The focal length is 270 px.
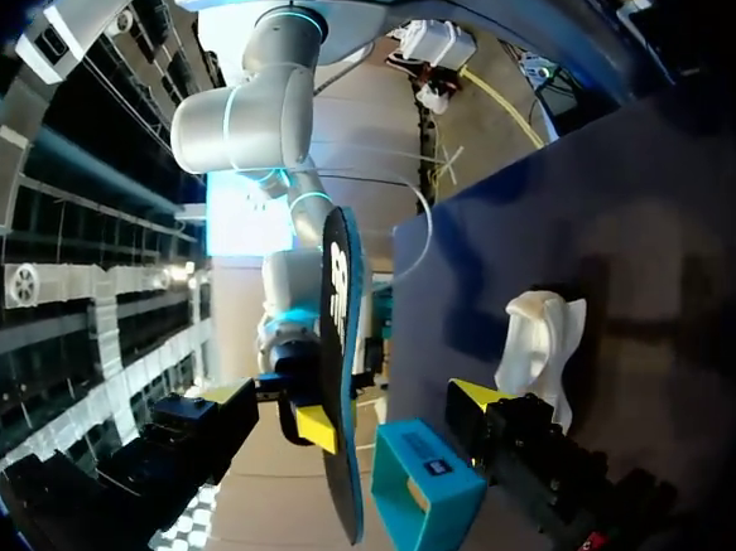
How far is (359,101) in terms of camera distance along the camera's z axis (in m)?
2.164

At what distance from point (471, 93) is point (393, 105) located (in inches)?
36.16

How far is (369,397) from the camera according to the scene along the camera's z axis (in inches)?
95.12

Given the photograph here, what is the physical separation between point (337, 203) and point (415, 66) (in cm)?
170.7

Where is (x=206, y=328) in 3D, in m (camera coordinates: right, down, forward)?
(-4.171, 1.361, 5.915)

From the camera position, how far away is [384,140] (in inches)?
87.70

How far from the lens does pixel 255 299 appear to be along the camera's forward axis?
217.8cm

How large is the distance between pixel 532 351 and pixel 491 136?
166.4cm

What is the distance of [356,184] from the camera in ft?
7.149

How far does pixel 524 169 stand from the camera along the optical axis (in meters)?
0.401

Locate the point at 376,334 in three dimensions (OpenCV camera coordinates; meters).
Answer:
(0.069, 0.447, 1.981)

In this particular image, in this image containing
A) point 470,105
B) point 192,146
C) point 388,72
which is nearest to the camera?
point 192,146

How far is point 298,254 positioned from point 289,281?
4.8cm

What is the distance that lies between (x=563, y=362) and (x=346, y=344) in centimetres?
33.4

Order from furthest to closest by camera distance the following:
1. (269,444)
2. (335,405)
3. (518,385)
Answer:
(269,444) → (518,385) → (335,405)

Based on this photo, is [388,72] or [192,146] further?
[388,72]

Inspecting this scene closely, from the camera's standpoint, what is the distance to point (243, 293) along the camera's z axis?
2143mm

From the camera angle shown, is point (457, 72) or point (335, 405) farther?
point (457, 72)

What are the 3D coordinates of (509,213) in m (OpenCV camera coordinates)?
(0.271, -0.119, 0.450)

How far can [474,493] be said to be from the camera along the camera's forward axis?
1.258 feet

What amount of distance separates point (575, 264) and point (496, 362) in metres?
0.248

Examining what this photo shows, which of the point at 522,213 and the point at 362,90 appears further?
the point at 362,90

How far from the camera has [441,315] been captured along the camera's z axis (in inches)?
27.20
